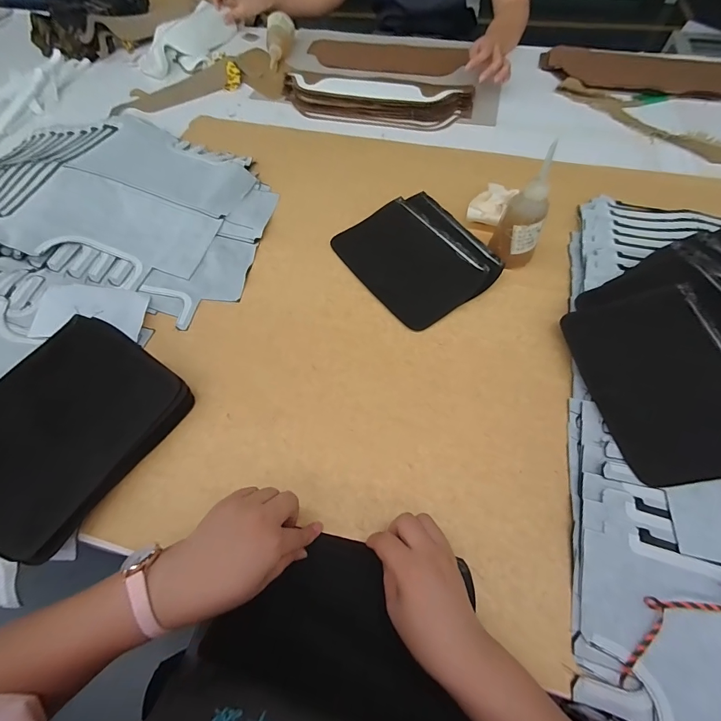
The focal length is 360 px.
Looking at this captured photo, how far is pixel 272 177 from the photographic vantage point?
2.177ft

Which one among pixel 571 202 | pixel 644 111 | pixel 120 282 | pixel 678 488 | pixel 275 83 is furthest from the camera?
pixel 275 83

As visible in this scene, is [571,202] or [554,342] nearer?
[554,342]

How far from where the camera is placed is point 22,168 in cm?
58.5

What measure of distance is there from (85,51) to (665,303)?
1360 millimetres

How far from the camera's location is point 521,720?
265 millimetres

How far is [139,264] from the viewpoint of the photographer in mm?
550

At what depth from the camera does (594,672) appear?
31.1 cm

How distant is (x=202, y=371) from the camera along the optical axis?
472mm

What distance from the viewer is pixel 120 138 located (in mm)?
653

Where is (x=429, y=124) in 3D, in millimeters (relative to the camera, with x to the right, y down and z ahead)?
(141, -481, 733)

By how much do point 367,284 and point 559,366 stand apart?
284 millimetres

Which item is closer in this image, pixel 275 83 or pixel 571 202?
pixel 571 202

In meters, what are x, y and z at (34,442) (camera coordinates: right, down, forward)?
(-0.332, 0.083, 0.367)

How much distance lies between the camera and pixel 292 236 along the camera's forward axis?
59.4 cm

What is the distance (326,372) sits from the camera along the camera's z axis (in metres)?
0.48

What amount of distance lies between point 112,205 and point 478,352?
1.973 ft

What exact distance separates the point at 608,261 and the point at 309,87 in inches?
27.56

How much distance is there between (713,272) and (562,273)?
0.17 meters

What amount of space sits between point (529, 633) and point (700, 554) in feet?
0.58

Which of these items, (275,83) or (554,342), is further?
(275,83)

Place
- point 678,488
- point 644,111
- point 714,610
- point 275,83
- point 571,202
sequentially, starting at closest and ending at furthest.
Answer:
point 714,610 < point 678,488 < point 571,202 < point 644,111 < point 275,83

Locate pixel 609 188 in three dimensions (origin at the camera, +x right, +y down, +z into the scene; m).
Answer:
(0.435, -0.301, 0.630)
